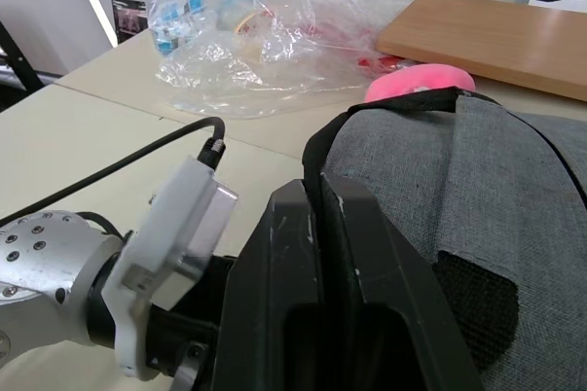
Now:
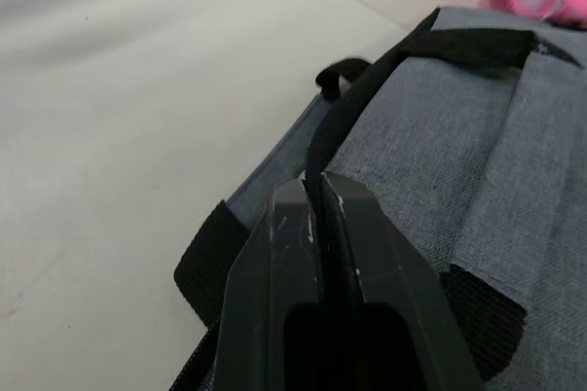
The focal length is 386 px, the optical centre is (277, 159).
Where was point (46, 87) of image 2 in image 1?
hidden
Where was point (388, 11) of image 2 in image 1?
[294, 150]
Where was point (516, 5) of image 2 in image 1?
hidden
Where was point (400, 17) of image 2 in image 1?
[303, 152]
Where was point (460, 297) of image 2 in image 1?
on the gripper
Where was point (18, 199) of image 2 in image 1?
out of view
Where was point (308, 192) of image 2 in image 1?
on the gripper
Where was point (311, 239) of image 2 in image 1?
on the gripper
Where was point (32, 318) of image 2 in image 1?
out of view
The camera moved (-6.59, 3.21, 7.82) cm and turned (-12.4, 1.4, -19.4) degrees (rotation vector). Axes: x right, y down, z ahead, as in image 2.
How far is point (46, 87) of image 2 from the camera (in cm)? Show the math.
Match in image 1: hidden, so can't triangulate
Estimated depth ~ 22.8 cm
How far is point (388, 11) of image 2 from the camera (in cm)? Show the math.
Match in image 1: (294, 150)
Lens distortion: small
Corrected for the turn = (294, 150) rotated by (12.4, -1.4, 19.4) degrees = (301, 71)
Parallax in x = 301 - 388 = -87 px
Pixels from centre = 301 - 277 = 24 px
Depth = (focal length * move right - pixels from centre * move ahead) / parallax = (386 * (-6.59) - 24 * 7.82) / (-87) = (-2543.74 - 187.68) / (-87) = -2731.42 / (-87) = 31.4 cm
